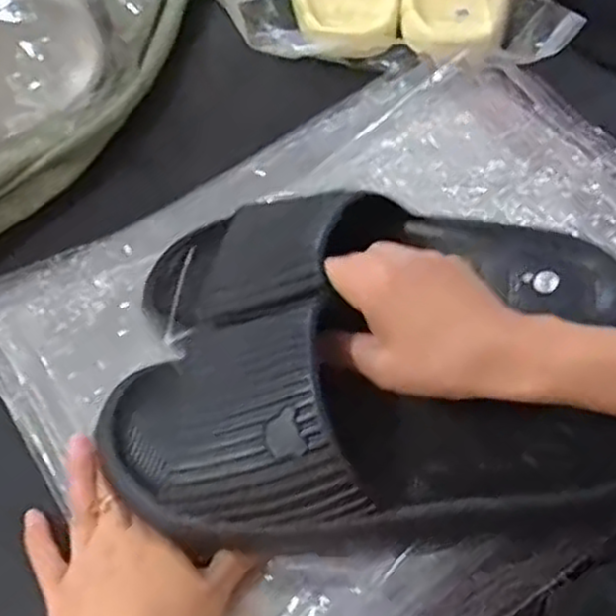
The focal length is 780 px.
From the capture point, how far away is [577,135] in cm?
51.8

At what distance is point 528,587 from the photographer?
1.225 ft

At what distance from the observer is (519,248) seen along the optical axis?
0.454m

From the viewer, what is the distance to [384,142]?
54.7 centimetres

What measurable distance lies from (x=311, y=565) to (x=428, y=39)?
0.398 m

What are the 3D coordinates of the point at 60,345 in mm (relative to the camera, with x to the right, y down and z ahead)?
(-143, 22, 465)

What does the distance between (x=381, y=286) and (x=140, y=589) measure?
0.582ft

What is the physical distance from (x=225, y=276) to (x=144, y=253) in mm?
66

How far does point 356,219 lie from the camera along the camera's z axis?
1.519 ft

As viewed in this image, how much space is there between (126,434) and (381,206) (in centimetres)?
19.9

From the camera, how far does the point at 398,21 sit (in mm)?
605

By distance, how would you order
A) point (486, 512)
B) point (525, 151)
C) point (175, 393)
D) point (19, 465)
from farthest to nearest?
point (525, 151), point (19, 465), point (175, 393), point (486, 512)

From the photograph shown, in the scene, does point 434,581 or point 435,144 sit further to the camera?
point 435,144

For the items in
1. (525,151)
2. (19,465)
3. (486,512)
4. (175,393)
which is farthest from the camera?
(525,151)

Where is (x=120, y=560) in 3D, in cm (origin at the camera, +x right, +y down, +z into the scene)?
(-8.8, 12.0, 37.5)

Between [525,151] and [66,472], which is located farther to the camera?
[525,151]

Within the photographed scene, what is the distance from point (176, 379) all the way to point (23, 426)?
102 mm

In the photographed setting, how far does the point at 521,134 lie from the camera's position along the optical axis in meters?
0.535

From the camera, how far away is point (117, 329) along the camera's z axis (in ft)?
1.544

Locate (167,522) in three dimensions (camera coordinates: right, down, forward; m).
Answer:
(-0.067, 0.104, 0.380)

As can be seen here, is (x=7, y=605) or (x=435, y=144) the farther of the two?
(x=435, y=144)

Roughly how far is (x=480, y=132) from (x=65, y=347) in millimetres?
310

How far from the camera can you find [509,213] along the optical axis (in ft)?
1.671
